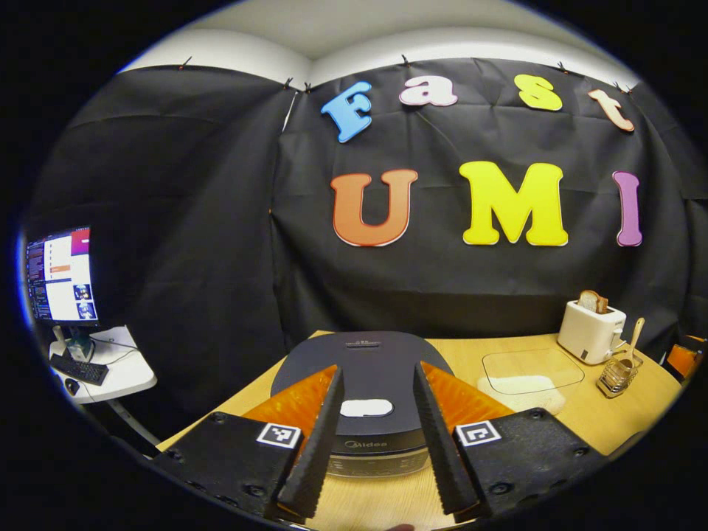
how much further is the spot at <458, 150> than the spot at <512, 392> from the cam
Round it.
11 inches
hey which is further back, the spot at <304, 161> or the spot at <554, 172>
the spot at <304, 161>
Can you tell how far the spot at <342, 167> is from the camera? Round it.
31 inches
